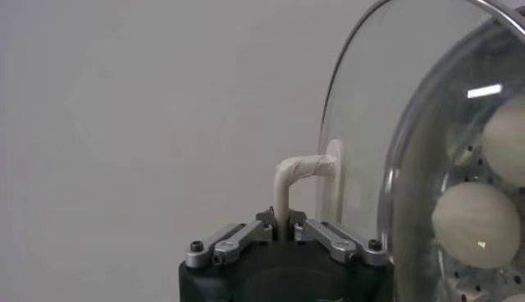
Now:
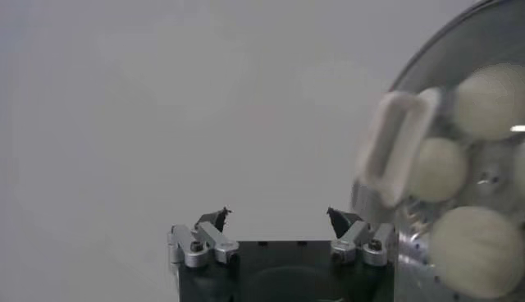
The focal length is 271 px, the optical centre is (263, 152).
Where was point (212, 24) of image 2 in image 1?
[183, 97]
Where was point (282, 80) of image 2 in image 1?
[269, 134]
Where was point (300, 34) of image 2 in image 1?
[276, 82]
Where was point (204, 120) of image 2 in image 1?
[197, 198]
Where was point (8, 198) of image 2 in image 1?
out of view
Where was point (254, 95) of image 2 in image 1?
[243, 158]
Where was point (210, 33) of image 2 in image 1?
[183, 107]
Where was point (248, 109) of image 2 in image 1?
[239, 175]
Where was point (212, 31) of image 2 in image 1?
[185, 104]
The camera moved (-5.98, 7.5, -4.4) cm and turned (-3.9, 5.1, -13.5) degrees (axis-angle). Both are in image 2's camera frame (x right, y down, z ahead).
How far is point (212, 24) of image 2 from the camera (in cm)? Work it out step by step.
In image 1: (183, 97)
Lens distortion: small
Corrected for the turn = (183, 97) rotated by (3.9, -5.1, 13.5) degrees = (173, 55)
Shift in x = 173 − 212 = -39 px
Pixels from centre = 173 − 263 = -90 px
Depth = (focal length × move right − pixels from centre × move ahead) / shift = (271 × (-5.98) − (-90) × (-4.4)) / (-39) = (-1620.58 − 396) / (-39) = -2016.58 / (-39) = 51.7 cm
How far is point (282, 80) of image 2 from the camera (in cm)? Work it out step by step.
In image 1: (269, 134)
Lens distortion: small
Corrected for the turn = (269, 134) rotated by (3.9, -5.1, 13.5) degrees = (251, 115)
Shift in y = 115 − 80 = 35 px
Pixels from centre = 115 − 152 = -37 px
Depth = (focal length × move down − pixels from centre × move ahead) / shift = (271 × 7.5 − (-37) × (-4.4)) / 35 = (2032.5 − 162.8) / 35 = 1869.7 / 35 = 53.4 cm
